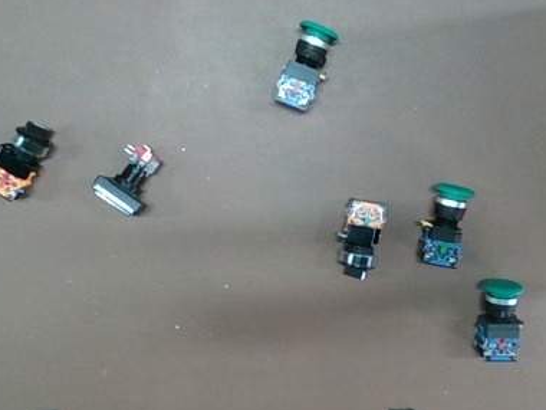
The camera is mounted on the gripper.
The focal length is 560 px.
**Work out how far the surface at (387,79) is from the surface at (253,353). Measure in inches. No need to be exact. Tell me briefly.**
Around 12 inches.

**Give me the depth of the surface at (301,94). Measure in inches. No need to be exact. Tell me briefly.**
20 inches, roughly.

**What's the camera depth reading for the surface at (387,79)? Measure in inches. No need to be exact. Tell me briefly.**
About 21 inches from the camera.

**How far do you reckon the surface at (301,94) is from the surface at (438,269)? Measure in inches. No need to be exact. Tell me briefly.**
Best guess: 9 inches.

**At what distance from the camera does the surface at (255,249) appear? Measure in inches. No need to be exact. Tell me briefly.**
Roughly 22 inches.

